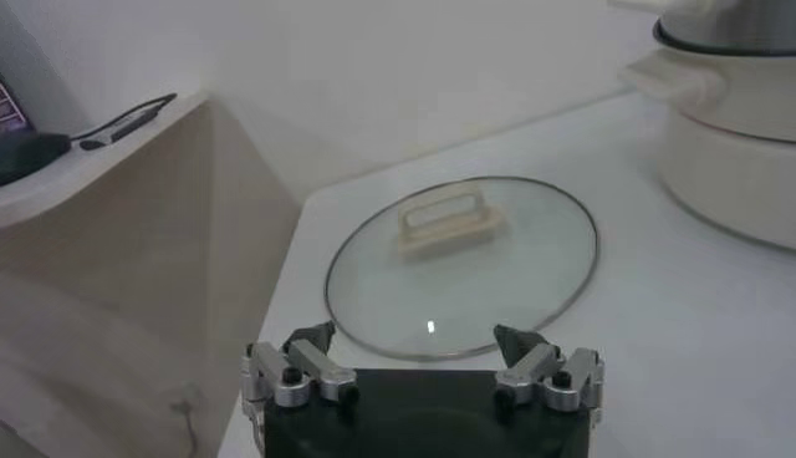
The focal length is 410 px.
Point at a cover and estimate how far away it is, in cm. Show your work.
Position in the image: (463, 261)
Endpoints: (324, 300), (595, 236)
Size in pixels = √((595 − 324)² + (300 − 236)²) = 278 px
Real size ≈ 26.9 cm
Distance from the camera = focal length × real size / size in pixels = 410 × 26.9 / 278 = 39.7 cm
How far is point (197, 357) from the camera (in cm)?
83.9
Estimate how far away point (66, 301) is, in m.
0.753
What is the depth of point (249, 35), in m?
0.546
